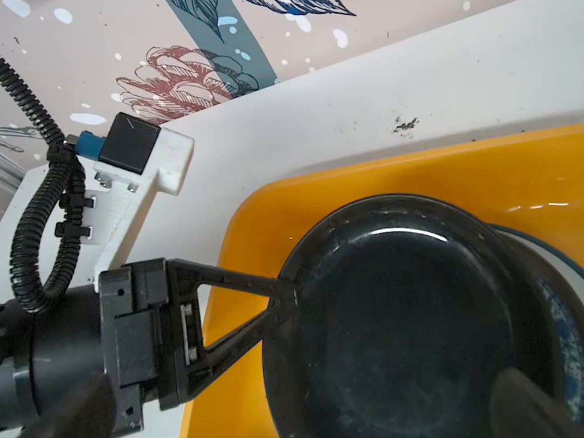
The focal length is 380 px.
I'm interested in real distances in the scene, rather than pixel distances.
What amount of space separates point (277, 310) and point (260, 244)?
0.526ft

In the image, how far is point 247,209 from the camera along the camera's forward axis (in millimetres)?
374

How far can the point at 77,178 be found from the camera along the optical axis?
8.43 inches

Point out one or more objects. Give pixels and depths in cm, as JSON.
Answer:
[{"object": "black plate", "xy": [398, 336], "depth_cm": 21.5}]

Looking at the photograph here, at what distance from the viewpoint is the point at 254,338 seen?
0.23 metres

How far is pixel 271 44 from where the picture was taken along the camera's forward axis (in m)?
0.53

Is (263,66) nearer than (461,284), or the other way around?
(461,284)

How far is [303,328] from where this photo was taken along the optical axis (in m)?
0.24

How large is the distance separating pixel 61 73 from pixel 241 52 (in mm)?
306

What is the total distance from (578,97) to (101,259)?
412 millimetres

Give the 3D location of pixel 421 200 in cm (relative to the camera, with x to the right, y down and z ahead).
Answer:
(7.4, -1.1, 21.5)

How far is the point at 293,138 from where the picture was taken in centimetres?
49.3

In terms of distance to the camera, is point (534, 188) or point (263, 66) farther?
point (263, 66)

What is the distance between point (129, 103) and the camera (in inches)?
25.60

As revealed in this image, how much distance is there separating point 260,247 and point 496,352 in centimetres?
24.7

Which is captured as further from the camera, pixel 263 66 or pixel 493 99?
pixel 263 66

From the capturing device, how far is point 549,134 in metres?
0.27

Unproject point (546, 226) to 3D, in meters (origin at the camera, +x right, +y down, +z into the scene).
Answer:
(0.204, 0.005, 0.304)
